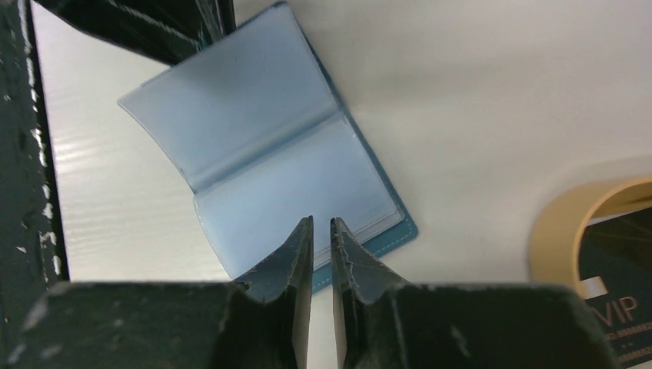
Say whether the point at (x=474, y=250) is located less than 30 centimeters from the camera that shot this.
yep

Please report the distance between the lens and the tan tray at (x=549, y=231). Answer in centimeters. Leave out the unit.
16.4

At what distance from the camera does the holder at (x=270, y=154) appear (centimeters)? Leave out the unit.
19.0

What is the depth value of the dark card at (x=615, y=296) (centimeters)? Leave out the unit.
15.7

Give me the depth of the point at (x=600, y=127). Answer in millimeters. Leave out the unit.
183

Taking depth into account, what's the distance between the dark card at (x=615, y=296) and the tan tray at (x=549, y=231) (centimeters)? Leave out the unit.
4.1

